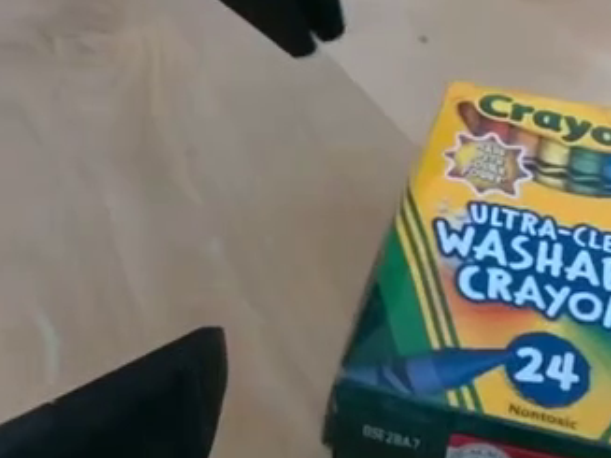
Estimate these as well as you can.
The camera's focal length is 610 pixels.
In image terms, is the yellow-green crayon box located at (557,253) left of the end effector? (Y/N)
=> N
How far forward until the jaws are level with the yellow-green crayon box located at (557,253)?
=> 2.1 cm
